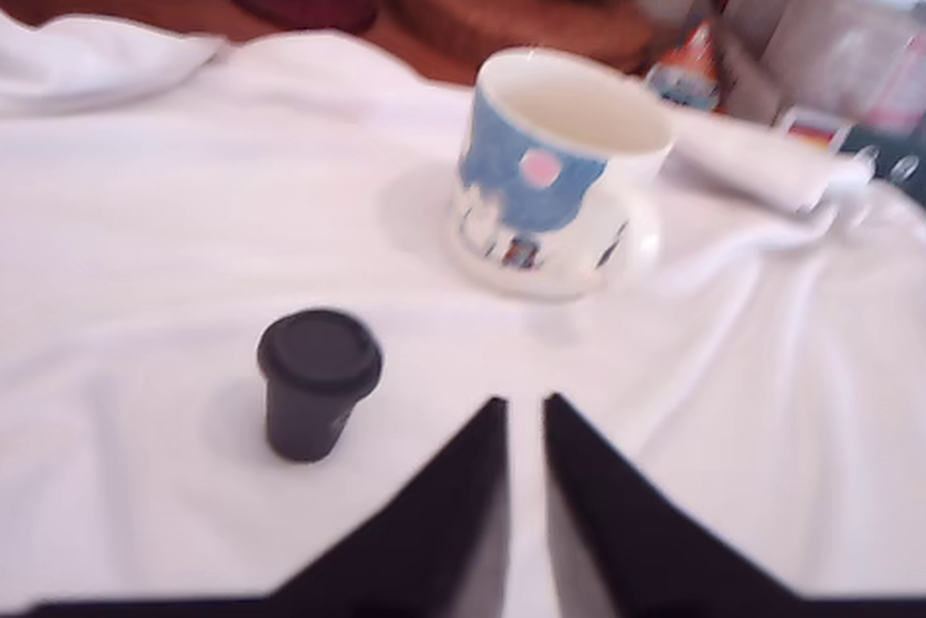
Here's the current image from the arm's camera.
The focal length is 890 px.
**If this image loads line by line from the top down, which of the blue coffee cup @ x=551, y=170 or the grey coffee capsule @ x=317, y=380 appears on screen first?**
The blue coffee cup.

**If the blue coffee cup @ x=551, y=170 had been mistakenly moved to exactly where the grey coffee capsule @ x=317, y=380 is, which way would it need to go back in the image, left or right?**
Right.

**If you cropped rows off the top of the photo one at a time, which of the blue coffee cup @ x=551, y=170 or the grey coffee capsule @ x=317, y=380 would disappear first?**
The blue coffee cup.

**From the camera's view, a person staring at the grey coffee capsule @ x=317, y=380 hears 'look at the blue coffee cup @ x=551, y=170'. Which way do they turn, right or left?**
Right.

